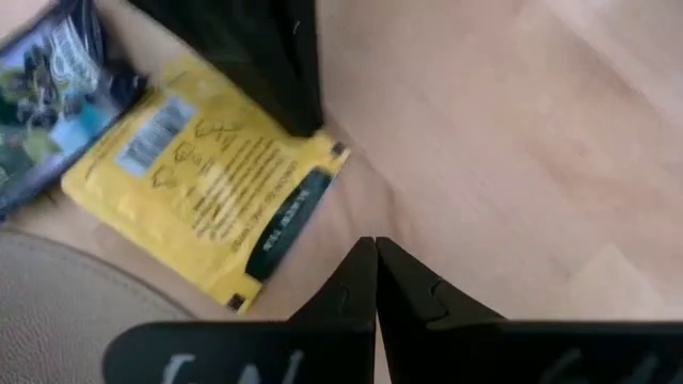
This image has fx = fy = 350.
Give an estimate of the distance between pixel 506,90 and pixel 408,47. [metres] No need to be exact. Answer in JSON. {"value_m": 0.04}
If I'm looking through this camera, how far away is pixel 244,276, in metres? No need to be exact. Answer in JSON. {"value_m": 0.11}
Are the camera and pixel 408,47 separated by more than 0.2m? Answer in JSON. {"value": false}
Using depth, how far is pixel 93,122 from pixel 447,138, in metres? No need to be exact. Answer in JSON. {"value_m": 0.12}
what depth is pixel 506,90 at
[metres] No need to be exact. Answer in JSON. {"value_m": 0.12}
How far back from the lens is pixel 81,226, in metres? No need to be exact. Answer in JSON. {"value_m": 0.12}
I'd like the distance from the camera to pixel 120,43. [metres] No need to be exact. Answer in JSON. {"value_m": 0.13}
